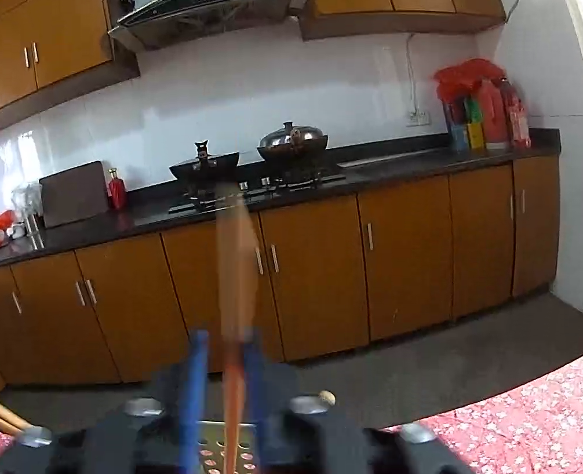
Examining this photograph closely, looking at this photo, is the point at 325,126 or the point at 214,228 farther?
the point at 325,126

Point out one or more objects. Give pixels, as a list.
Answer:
- chopstick (234, 382)

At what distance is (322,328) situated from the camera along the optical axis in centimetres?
144.2

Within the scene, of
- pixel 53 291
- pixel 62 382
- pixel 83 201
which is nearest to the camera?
pixel 53 291

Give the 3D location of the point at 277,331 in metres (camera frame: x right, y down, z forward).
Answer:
(-0.049, 0.379, 1.416)

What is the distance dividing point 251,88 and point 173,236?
2.948 ft

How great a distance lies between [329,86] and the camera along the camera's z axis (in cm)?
174.0

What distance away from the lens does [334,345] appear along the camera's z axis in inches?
57.93

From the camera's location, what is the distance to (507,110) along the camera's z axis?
146.8 cm

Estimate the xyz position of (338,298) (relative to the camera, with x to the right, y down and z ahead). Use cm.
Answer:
(19.3, 24.3, 141.3)

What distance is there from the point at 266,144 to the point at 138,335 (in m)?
0.963

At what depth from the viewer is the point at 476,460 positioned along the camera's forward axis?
0.967 ft

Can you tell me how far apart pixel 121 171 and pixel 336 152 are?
3.707 feet

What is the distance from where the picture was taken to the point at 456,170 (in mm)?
1342

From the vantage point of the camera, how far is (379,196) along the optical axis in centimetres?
132.8

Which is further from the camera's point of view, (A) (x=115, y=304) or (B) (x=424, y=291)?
(B) (x=424, y=291)

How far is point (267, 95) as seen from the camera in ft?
5.621

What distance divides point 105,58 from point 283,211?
1.003m
